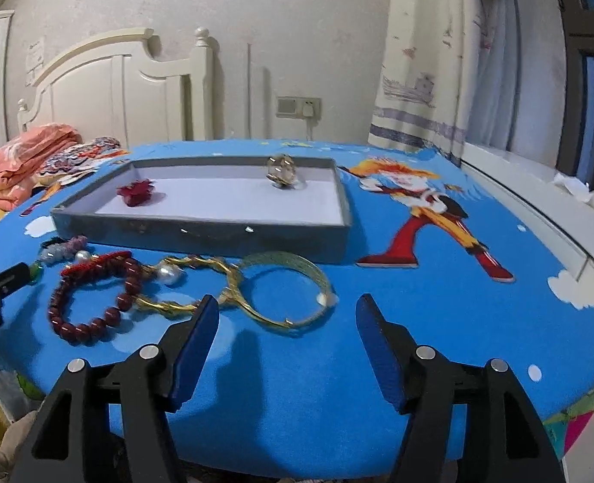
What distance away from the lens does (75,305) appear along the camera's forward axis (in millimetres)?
134

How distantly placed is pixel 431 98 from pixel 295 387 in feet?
2.516

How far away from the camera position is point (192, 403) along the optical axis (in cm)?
9.7

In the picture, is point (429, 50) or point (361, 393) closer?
point (361, 393)

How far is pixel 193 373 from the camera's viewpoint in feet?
0.258

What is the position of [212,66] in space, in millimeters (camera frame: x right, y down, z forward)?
(-331, -695, 854)

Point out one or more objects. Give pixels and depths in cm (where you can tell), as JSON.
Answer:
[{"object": "red bead bracelet", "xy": [91, 299]}, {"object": "gold pearl bracelet", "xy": [182, 273]}, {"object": "gold bangle", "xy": [285, 291]}, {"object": "curtain", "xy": [427, 58], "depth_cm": 53.9}, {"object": "grey tray", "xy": [199, 232], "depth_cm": 18.1}, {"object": "gold ring", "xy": [283, 172]}]

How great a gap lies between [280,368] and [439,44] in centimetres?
79.6

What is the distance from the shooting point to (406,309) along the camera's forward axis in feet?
0.504

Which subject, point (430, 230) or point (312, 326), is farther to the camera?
point (430, 230)

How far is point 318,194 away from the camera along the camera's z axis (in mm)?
294

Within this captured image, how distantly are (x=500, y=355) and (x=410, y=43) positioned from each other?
2.524ft

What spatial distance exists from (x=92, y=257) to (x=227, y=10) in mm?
1092

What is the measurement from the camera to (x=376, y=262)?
194mm

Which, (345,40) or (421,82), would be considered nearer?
(421,82)

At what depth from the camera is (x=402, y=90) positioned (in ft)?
1.983

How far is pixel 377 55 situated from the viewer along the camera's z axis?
2.632 ft

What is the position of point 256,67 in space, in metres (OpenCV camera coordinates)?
(-0.153, -0.672, 0.865)
